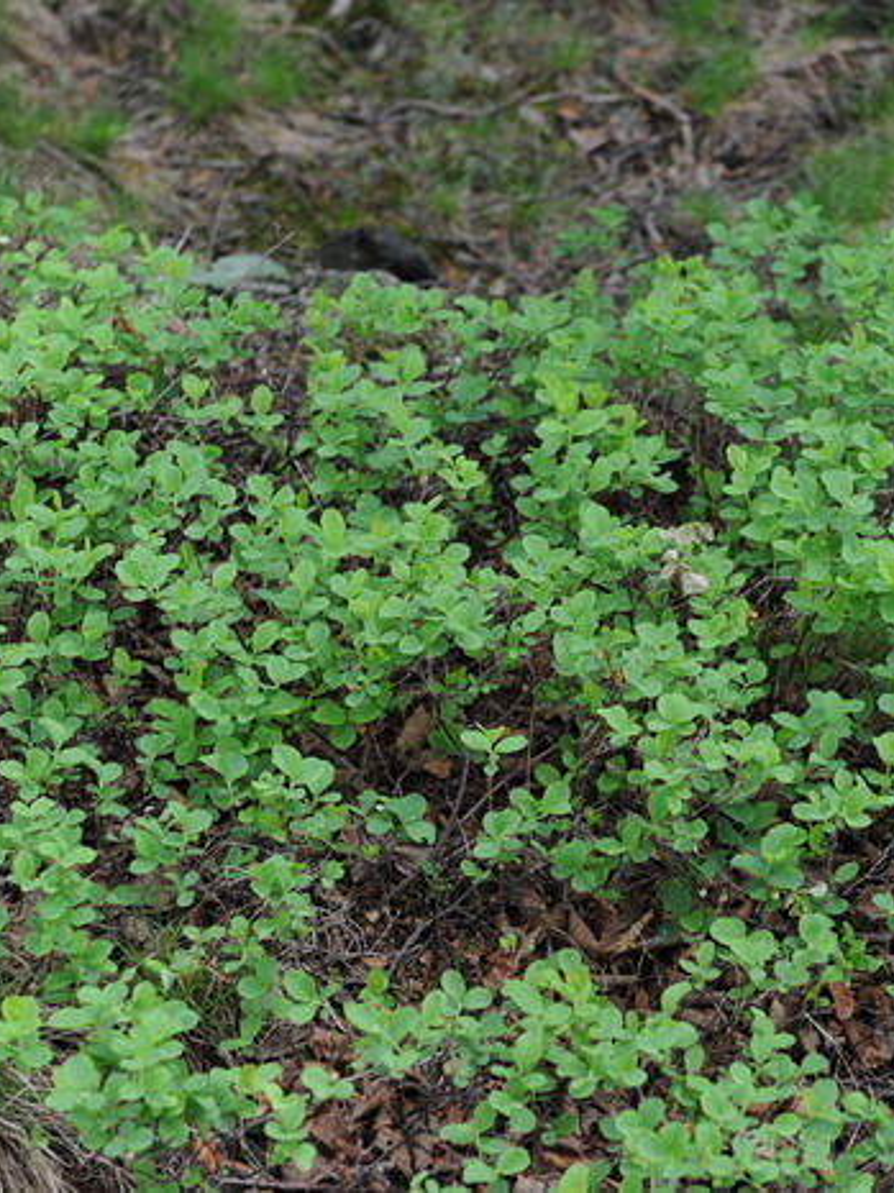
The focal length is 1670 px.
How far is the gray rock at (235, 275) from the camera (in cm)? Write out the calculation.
Opposite edges: (190, 277), (291, 275)
Physical span ≈ 29.4 cm
Span in the image = sqrt((291 - 190)^2 + (277 - 275)^2) = 101 px
Depth = focal length * physical span / span in the image = 1670 * 29.4 / 101 = 486.1 cm
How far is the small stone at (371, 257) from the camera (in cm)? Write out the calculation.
Opposite edges: (318, 251), (437, 272)
Physical span ≈ 36.9 cm
Span in the image = sqrt((437 - 318)^2 + (272 - 251)^2) = 121 px
Depth = focal length * physical span / span in the image = 1670 * 36.9 / 121 = 509.3 cm
